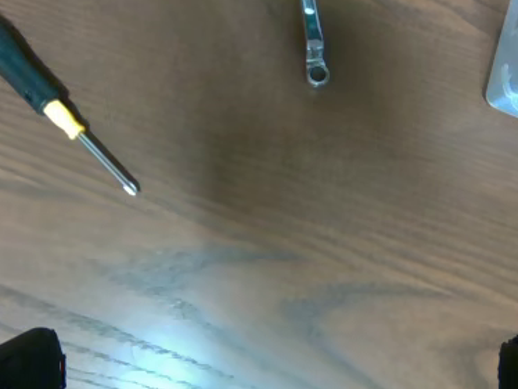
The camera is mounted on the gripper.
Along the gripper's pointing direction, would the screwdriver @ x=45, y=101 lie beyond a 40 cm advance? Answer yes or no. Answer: No.
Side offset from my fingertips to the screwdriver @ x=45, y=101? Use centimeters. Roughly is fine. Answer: Left 14 cm.
